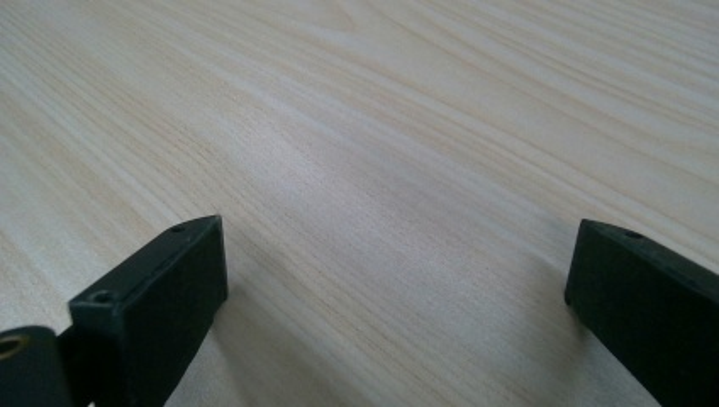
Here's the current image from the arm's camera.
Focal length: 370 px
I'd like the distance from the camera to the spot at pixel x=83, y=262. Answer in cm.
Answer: About 10.4 centimetres.
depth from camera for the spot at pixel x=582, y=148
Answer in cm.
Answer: About 11.9 centimetres.
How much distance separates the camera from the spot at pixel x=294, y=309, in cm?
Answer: About 9.7 centimetres.
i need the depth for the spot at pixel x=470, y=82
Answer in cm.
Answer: About 13.3 centimetres.
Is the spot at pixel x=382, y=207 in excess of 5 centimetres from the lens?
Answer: Yes.
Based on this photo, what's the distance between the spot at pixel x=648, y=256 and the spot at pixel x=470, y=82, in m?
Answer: About 0.087 metres.
